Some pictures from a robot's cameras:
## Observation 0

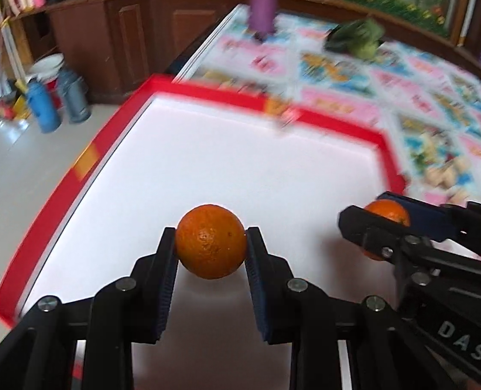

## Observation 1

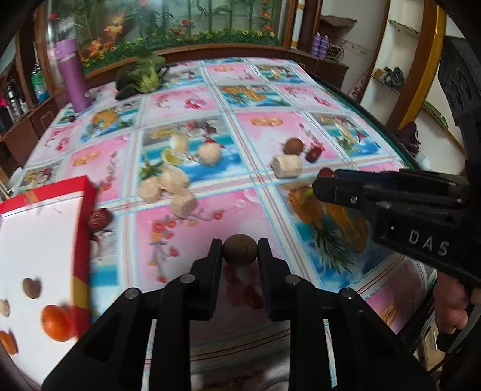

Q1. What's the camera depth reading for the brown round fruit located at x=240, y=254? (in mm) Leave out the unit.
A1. 110

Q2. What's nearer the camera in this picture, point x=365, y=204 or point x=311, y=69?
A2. point x=365, y=204

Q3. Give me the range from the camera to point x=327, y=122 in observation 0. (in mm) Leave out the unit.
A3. 251

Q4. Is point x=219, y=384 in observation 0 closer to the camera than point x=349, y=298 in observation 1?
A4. no

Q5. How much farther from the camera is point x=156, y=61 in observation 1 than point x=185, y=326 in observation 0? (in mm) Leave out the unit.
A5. 160

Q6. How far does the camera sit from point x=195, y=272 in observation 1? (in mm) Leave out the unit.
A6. 84

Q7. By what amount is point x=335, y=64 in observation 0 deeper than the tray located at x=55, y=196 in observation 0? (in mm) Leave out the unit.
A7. 253

